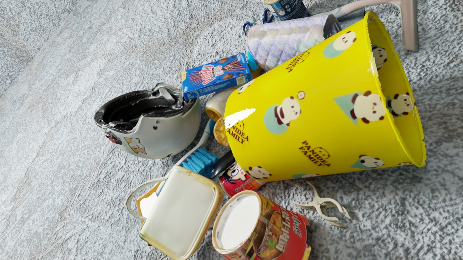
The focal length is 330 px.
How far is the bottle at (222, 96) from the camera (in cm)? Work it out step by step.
Edges: (259, 66), (212, 120)
Real size across the line of sight ≈ 16.8 cm
Size in pixels = √((259 − 212)² + (120 − 66)²) = 72 px
Distance = focal length × real size / size in pixels = 330 × 16.8 / 72 = 77.0 cm
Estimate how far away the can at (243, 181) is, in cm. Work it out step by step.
Edges: (219, 179), (265, 182)
Real size across the line of sight ≈ 9.3 cm
Size in pixels = √((265 − 219)² + (182 − 179)²) = 46 px
Distance = focal length × real size / size in pixels = 330 × 9.3 / 46 = 66.7 cm
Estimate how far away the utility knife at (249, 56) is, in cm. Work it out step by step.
Edges: (252, 17), (255, 71)
Real size across the line of sight ≈ 13.4 cm
Size in pixels = √((255 − 252)² + (71 − 17)²) = 54 px
Distance = focal length × real size / size in pixels = 330 × 13.4 / 54 = 81.9 cm
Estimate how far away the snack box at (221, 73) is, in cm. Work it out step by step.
Edges: (182, 87), (249, 66)
Real size across the line of sight ≈ 16.1 cm
Size in pixels = √((249 − 182)² + (87 − 66)²) = 70 px
Distance = focal length × real size / size in pixels = 330 × 16.1 / 70 = 75.9 cm
